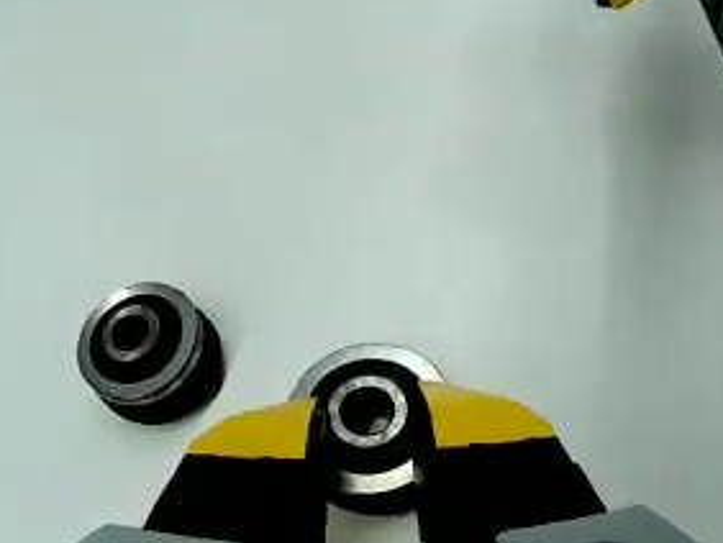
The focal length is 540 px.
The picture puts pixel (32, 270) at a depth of 0.20 m.
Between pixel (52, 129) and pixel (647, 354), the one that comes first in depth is pixel (647, 354).
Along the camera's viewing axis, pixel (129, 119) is 0.25 m out.
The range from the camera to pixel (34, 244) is 0.21 m.
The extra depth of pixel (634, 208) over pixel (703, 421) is 0.05 m.
